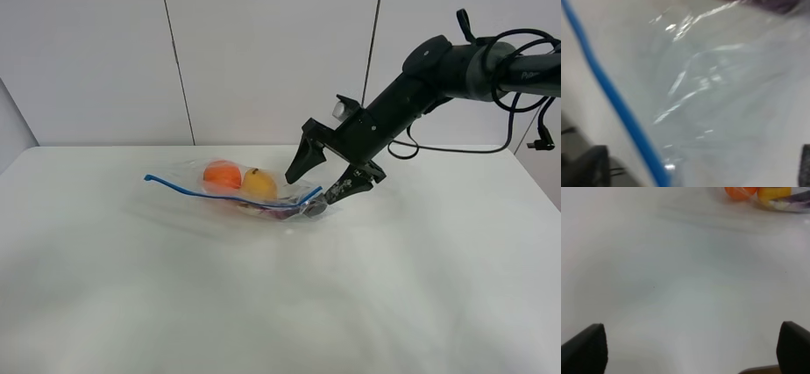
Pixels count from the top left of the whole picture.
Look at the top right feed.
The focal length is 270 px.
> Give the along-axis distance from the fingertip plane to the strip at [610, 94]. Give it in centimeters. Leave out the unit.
28.4
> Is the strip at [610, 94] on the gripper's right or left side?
left
